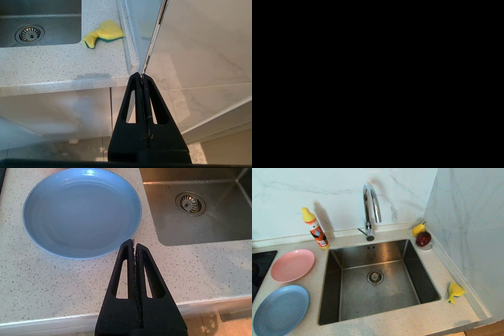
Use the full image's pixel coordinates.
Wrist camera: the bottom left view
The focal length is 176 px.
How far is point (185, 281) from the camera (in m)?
0.27
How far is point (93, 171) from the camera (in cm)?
34.2
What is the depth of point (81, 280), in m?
0.26
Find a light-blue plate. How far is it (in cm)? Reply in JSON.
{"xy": [81, 211], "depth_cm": 31.1}
